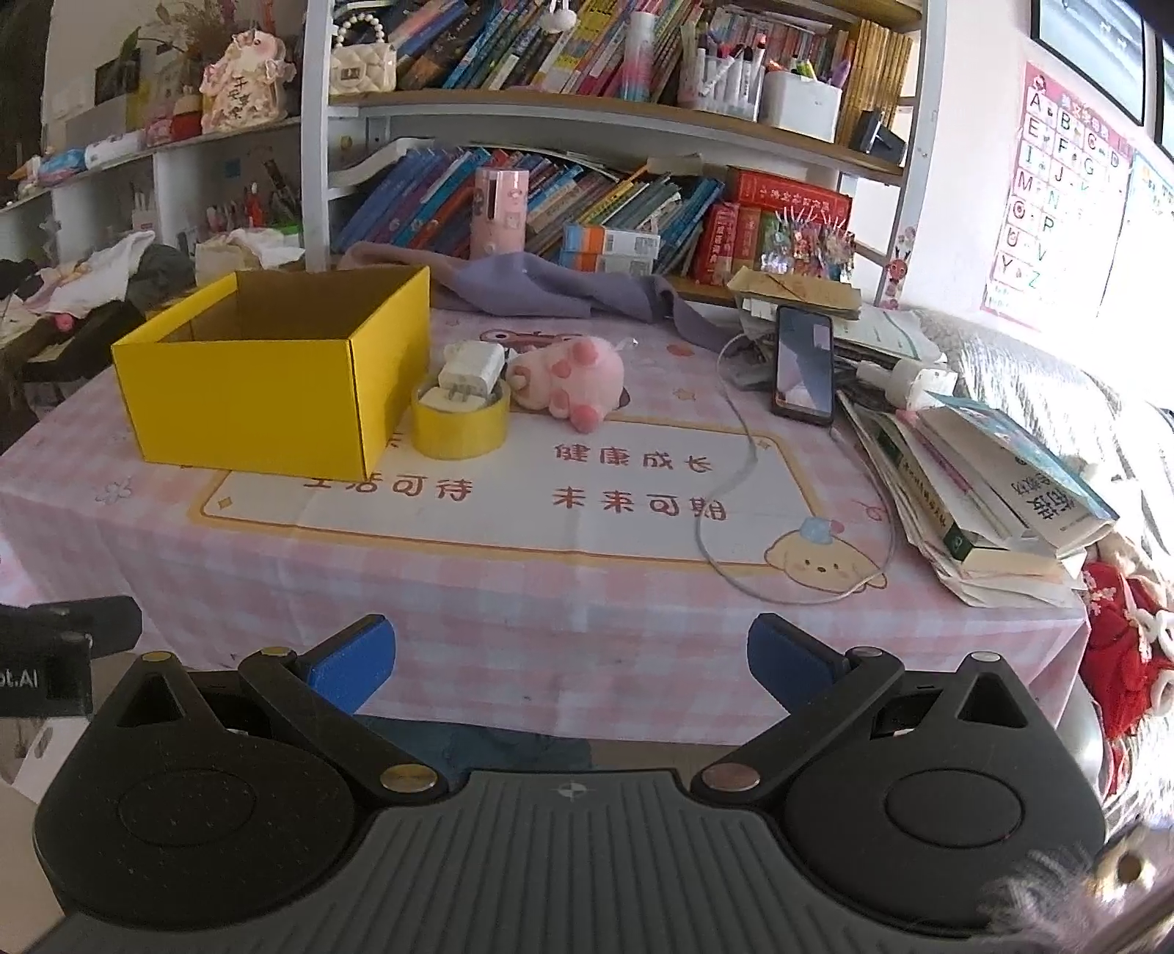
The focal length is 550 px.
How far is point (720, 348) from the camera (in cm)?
69.5
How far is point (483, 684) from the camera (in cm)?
38.3
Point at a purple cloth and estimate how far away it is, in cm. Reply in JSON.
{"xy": [519, 282], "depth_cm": 70.1}
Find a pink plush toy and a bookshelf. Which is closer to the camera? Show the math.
Pink plush toy: pixel (577, 379), depth ≈ 47.0 cm
Bookshelf: pixel (344, 130), depth ≈ 76.4 cm
Depths: 47.0 < 76.4
Closer to the camera: pink plush toy
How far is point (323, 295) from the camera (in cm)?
50.9
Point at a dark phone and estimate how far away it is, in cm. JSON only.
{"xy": [805, 382], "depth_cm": 56.7}
